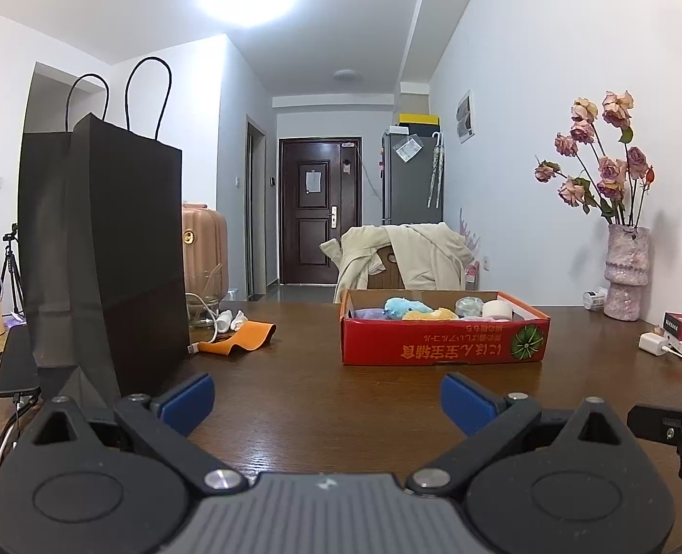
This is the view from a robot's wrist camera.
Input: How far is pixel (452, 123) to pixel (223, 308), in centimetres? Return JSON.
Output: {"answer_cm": 259.0}
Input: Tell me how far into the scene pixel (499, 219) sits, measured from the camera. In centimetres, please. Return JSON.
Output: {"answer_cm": 181.8}
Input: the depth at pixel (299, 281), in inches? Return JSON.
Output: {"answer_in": 198.5}
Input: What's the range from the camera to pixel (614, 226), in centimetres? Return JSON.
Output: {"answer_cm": 69.4}
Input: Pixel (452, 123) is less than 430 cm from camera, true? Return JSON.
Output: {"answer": true}
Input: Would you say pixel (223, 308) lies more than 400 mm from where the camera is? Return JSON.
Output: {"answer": true}
